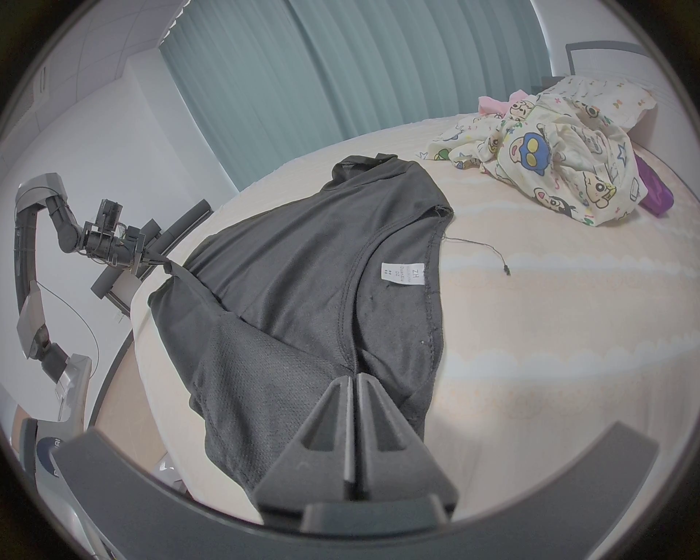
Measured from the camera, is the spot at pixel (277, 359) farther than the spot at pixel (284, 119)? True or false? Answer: false
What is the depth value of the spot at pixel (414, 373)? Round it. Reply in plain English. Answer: From the viewpoint of this photo, the spot at pixel (414, 373) is 9 cm away.
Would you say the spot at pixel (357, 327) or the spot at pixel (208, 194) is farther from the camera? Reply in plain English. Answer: Between the spot at pixel (357, 327) and the spot at pixel (208, 194), the object deeper in the scene is the spot at pixel (208, 194).
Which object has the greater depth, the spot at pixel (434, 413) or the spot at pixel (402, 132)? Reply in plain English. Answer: Depth comparison of the spot at pixel (434, 413) and the spot at pixel (402, 132): the farther is the spot at pixel (402, 132).
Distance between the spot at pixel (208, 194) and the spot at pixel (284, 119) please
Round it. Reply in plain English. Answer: The straight-line distance between the spot at pixel (208, 194) and the spot at pixel (284, 119) is 133 cm.
